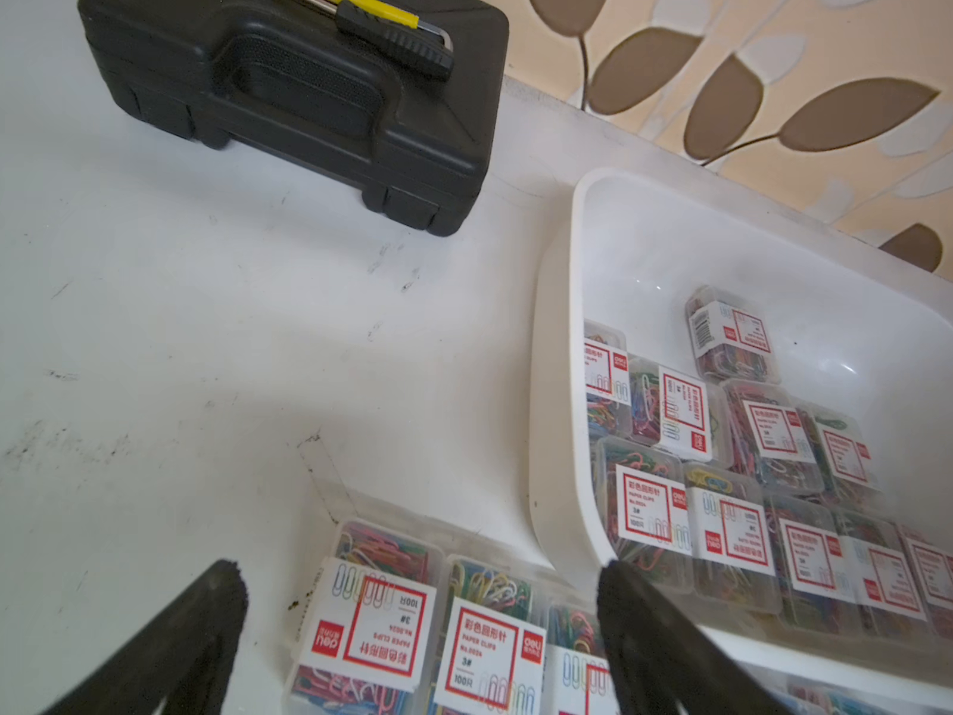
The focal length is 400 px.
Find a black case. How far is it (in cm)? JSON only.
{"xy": [247, 70], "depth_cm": 24.1}
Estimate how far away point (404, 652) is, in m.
0.161
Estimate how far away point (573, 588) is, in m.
0.214
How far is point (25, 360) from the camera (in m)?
0.185
